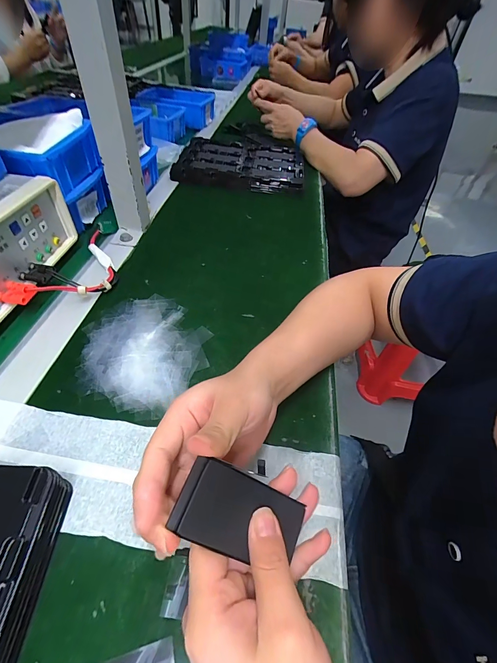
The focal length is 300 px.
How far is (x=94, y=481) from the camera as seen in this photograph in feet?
0.828

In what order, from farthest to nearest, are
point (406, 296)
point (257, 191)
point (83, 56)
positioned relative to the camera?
point (257, 191) > point (83, 56) > point (406, 296)

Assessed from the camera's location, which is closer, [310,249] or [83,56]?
[83,56]

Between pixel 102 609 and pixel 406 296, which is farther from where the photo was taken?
pixel 406 296

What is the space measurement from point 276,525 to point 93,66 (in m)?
0.467

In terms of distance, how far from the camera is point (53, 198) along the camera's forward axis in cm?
39.0

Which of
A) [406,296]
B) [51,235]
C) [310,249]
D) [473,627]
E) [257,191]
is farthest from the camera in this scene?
[257,191]

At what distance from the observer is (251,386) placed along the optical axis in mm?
215

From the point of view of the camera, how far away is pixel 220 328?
1.217 feet

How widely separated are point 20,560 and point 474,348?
0.348 meters

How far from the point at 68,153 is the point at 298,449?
0.481 metres

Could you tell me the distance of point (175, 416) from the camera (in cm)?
18.6

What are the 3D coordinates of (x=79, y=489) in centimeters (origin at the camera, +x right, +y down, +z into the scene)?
(-13.7, 12.8, 24.7)

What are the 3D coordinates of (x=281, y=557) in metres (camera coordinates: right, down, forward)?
(0.017, 0.113, 0.153)

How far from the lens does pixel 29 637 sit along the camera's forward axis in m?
0.190

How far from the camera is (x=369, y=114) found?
69.7 cm

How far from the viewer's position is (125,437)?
0.912ft

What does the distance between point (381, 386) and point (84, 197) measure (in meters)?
1.059

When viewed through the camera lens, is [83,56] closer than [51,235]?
Yes

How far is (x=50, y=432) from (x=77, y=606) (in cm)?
13.4

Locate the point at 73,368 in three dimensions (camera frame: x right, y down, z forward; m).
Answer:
(-0.182, 0.039, 0.316)

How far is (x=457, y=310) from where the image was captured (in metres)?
0.247

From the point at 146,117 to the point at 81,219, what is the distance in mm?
216
